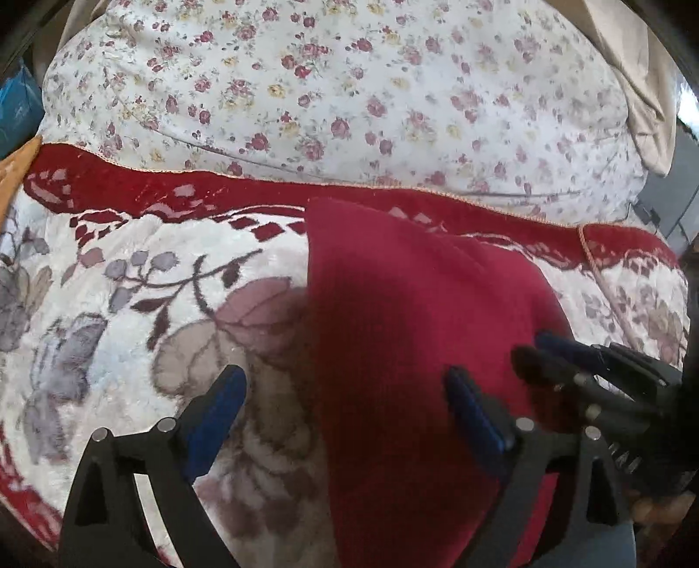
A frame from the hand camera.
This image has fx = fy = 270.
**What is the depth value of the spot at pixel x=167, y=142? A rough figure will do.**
291 millimetres.

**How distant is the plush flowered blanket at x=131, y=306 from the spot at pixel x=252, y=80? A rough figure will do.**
335 millimetres.

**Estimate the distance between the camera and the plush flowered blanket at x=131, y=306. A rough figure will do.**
160 millimetres.

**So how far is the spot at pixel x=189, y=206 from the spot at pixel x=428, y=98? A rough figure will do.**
358 millimetres.

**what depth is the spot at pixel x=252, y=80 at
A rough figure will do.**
275 millimetres.

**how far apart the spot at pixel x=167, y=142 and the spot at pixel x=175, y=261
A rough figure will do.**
250 millimetres.

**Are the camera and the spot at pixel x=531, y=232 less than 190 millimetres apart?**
No.

